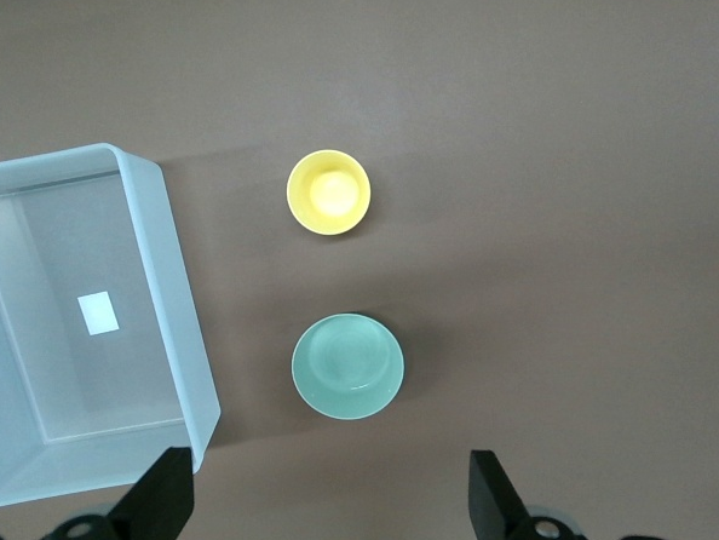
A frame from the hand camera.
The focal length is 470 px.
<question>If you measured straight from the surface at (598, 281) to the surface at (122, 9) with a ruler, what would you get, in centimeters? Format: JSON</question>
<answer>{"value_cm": 58.6}</answer>
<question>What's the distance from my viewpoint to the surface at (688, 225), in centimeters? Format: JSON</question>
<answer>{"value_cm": 51.6}</answer>
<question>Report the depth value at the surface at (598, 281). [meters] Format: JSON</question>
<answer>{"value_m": 0.526}</answer>
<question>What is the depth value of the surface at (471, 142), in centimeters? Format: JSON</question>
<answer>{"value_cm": 50.3}</answer>
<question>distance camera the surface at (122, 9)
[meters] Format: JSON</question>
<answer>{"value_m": 0.483}</answer>
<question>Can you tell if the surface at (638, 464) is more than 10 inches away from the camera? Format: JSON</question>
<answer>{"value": true}</answer>
